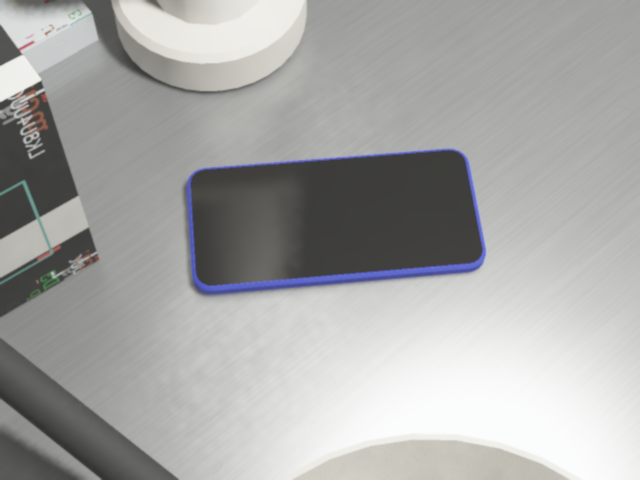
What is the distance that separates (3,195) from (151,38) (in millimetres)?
168

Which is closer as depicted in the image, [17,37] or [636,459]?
[636,459]

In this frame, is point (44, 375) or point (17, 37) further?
point (17, 37)

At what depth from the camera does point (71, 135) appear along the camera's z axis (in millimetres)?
681

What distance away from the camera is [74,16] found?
0.69 m

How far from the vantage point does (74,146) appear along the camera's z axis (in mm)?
677

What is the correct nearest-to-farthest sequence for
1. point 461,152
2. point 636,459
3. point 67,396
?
point 67,396
point 636,459
point 461,152

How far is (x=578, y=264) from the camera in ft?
2.12

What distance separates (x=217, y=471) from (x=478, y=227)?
19.5cm

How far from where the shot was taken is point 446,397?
60.7 centimetres

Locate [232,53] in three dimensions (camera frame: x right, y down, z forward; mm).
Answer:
(-50, -107, 669)

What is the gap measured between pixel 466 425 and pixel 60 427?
0.20 metres

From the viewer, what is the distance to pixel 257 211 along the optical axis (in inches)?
25.55

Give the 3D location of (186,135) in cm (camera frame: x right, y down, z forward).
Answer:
(-7.8, -6.1, 68.2)

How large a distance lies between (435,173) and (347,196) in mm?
52

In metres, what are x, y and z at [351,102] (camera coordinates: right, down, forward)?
(0.019, -0.082, 0.695)

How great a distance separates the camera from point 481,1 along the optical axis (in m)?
0.73

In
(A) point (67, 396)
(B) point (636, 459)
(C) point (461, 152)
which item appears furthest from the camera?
(C) point (461, 152)

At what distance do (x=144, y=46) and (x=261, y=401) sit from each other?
21.9cm

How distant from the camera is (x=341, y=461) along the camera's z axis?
54.7 cm

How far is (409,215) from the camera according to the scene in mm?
649

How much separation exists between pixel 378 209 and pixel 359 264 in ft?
0.12
